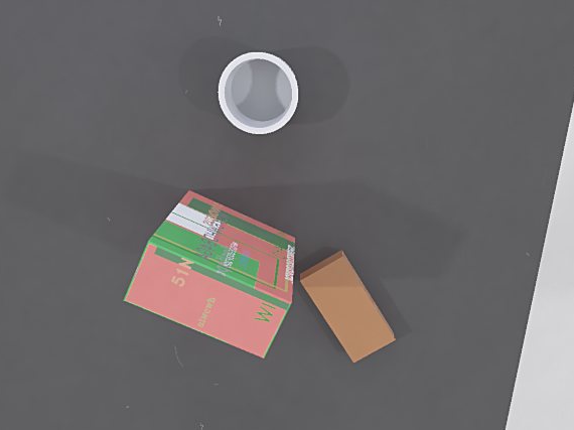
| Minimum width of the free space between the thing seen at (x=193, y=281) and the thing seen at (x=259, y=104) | 52mm |
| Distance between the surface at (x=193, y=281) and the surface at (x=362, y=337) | 148mm |
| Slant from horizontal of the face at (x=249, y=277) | 90 degrees |
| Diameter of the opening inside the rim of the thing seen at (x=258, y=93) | 37mm |
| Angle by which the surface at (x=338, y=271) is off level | 0 degrees |
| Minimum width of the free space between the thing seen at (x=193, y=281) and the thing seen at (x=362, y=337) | 13mm |
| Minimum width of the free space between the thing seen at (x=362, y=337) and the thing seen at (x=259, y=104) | 89mm |
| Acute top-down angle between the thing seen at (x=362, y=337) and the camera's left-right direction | 58 degrees |
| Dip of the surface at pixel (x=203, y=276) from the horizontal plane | 0 degrees |
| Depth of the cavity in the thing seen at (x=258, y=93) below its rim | 28mm |
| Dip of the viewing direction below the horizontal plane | 75 degrees |
